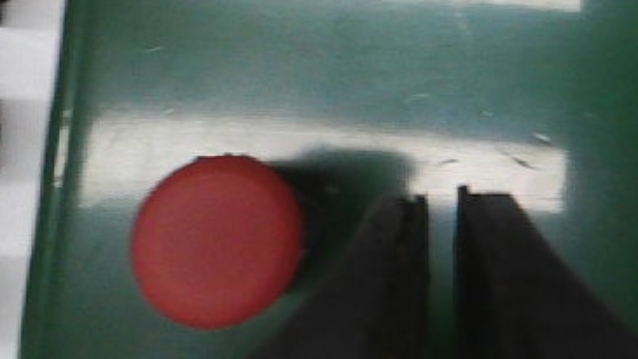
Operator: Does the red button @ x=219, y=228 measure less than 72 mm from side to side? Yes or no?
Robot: Yes
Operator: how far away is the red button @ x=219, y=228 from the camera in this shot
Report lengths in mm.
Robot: The depth is 194 mm.
